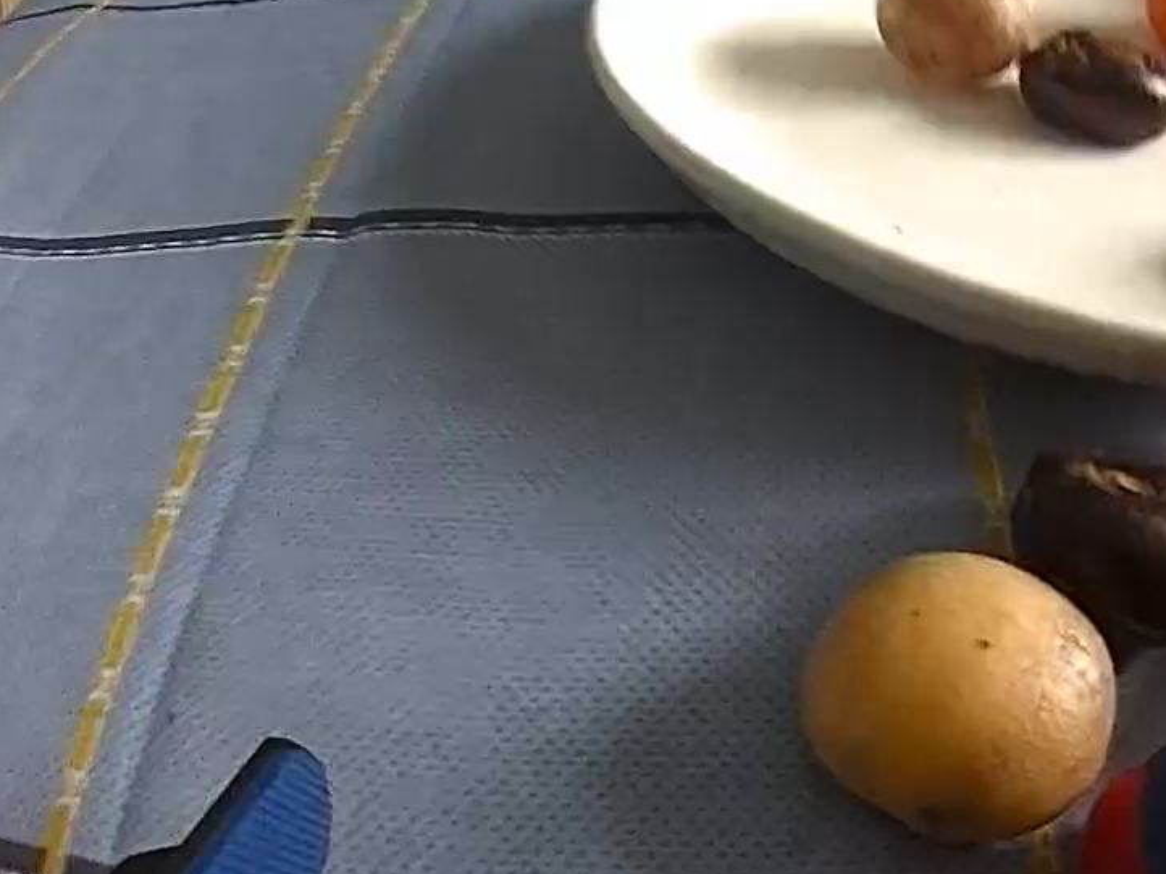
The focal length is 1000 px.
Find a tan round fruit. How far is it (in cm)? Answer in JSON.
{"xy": [956, 689], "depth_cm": 12.3}
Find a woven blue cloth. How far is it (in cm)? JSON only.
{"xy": [265, 361], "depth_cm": 20.0}
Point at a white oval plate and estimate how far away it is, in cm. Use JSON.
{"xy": [732, 39], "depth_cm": 26.7}
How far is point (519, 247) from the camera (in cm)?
22.4
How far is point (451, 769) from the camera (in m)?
0.144
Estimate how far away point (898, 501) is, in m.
0.178
